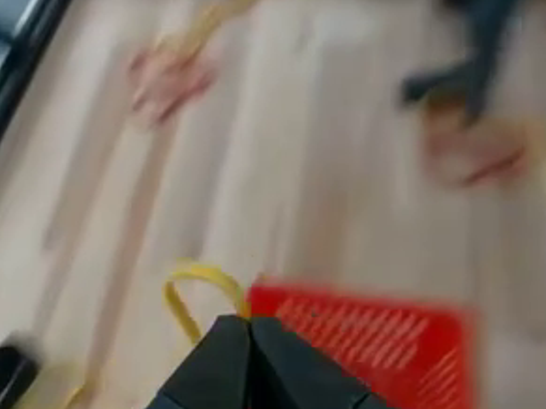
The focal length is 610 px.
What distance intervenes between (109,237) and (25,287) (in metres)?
0.07

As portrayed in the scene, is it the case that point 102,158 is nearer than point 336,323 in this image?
No

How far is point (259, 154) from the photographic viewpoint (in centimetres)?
45.8

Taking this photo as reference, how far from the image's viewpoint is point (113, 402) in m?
0.34

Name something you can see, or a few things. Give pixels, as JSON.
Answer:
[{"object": "yellow rubber band", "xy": [201, 287]}]

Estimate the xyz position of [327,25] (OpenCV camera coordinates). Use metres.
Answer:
(0.045, -0.155, 0.547)

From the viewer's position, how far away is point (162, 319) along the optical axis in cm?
37.6

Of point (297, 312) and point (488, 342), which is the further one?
point (488, 342)

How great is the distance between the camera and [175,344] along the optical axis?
366 millimetres

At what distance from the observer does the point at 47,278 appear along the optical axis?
394 millimetres

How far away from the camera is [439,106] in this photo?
48.4cm

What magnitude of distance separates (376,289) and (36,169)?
0.873 ft

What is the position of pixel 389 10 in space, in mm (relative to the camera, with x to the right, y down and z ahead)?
(99, -169, 557)

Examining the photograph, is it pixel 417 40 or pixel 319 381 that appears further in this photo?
pixel 417 40

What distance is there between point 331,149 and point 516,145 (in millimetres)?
130

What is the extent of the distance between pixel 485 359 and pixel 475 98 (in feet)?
0.64

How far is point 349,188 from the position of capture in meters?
0.44

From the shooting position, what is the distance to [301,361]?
3.34 inches
